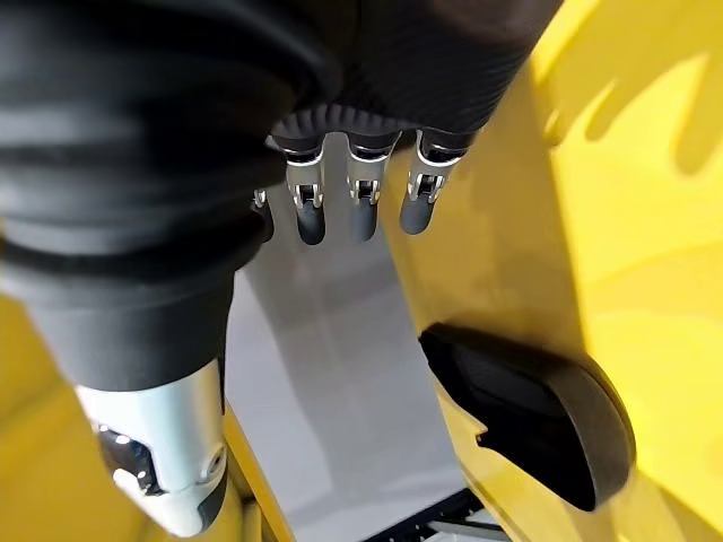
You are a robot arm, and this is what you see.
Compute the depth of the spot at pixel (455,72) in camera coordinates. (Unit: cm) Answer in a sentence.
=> From the viewpoint of this photo, the spot at pixel (455,72) is 7.5 cm away.
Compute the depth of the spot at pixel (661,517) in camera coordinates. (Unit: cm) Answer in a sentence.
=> From the viewpoint of this photo, the spot at pixel (661,517) is 26.4 cm away.
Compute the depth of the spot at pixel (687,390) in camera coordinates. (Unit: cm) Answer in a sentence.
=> From the viewpoint of this photo, the spot at pixel (687,390) is 21.2 cm away.
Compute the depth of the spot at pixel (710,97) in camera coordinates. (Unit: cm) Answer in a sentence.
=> From the viewpoint of this photo, the spot at pixel (710,97) is 15.2 cm away.
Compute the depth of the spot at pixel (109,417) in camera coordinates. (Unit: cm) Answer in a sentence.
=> From the viewpoint of this photo, the spot at pixel (109,417) is 6.5 cm away.
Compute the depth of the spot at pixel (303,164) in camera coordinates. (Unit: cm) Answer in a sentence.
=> From the viewpoint of this photo, the spot at pixel (303,164) is 15.3 cm away.
